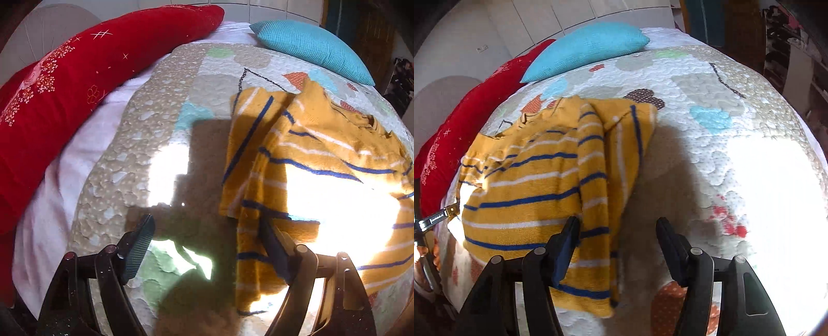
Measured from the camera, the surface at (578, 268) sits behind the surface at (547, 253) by 22 millimetres.
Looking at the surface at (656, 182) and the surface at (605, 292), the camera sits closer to the surface at (605, 292).
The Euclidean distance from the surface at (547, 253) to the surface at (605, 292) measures 47 millimetres.
